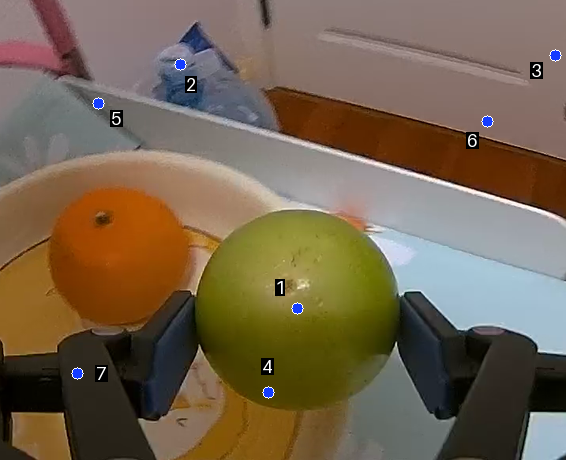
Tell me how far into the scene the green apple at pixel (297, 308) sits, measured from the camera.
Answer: 11.8cm
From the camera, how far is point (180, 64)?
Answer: 80.9cm
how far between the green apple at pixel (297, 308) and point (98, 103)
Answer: 21.3cm
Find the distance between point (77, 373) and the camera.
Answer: 8.5cm
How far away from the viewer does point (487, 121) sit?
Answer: 125.8cm
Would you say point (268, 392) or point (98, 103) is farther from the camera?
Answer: point (98, 103)
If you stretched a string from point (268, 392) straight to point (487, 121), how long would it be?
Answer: 125.5cm
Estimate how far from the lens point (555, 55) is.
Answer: 104.5cm
